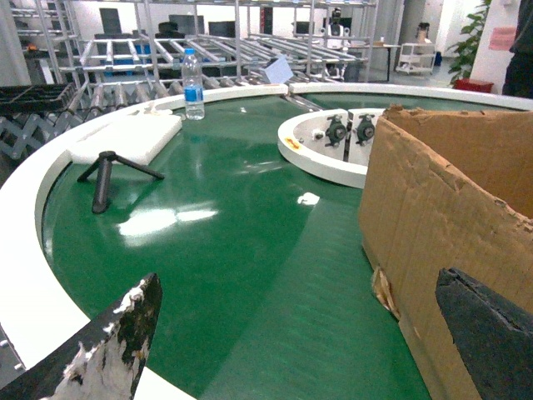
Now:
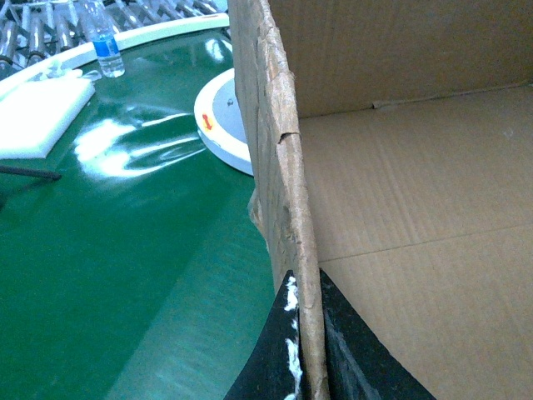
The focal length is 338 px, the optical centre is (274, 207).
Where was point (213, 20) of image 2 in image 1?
[274, 88]
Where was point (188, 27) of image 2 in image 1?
[254, 91]
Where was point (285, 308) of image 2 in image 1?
on the gripper
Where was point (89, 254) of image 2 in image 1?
[202, 228]
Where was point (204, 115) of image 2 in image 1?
[289, 139]
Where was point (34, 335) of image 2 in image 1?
[165, 280]
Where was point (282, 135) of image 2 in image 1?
moved
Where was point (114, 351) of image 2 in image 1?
[244, 294]
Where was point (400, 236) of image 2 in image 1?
out of view
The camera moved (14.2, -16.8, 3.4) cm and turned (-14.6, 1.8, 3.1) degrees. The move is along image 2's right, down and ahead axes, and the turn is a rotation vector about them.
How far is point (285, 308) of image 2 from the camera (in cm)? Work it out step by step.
In image 1: it moves with the camera, so can't triangulate
Estimated depth ~ 7.6 cm
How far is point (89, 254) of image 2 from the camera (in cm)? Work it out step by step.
In image 1: (202, 228)
Lens distortion: small
Without the rotation = (202, 228) rotated by (14.6, -1.8, -3.1) degrees = (188, 145)
Disparity in y = 145 - 254 = -109 px
Pixels from centre = 145 - 207 = -62 px
Depth = (focal length * move down - pixels from centre * move ahead) / disparity = (338 * (-16.8) - (-62) * 3.4) / (-109) = (-5678.4 - (-210.8)) / (-109) = -5467.6 / (-109) = 50.2 cm
